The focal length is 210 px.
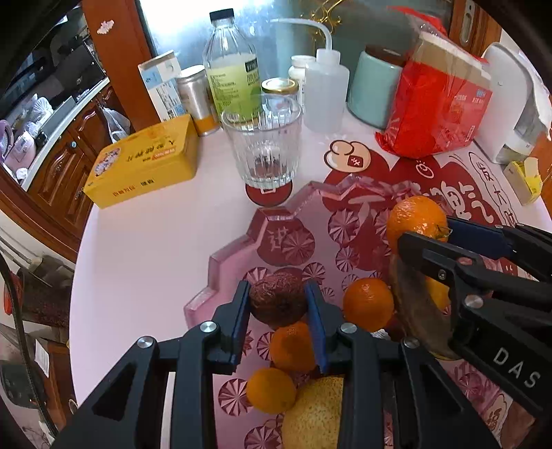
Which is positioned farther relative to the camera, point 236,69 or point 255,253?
point 236,69

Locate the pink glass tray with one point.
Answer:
(238, 249)

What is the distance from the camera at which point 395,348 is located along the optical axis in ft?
0.220

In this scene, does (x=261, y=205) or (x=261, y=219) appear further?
(x=261, y=205)

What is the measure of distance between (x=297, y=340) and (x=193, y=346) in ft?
0.271

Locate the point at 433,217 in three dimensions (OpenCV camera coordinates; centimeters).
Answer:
(9.3, -1.0, 9.9)

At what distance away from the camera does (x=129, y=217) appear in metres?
0.244

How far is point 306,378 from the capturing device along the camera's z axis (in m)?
0.125

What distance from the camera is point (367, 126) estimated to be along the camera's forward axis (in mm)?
304

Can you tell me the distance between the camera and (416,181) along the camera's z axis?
0.246 meters

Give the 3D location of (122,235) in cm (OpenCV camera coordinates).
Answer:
(-20.3, 0.2, 23.1)

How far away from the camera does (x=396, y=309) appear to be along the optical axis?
0.455ft

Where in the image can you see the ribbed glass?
(263,148)

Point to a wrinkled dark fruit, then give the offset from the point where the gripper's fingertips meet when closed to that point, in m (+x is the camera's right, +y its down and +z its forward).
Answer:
(277, 304), offset (0.002, 0.001, -0.027)

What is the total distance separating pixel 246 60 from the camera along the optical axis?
202 mm

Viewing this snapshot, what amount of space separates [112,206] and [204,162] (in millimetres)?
165

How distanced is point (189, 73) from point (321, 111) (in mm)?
200

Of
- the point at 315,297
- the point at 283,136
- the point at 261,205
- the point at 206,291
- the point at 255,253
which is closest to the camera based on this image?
the point at 315,297

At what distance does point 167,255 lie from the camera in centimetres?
21.6

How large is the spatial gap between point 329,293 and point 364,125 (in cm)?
28.8
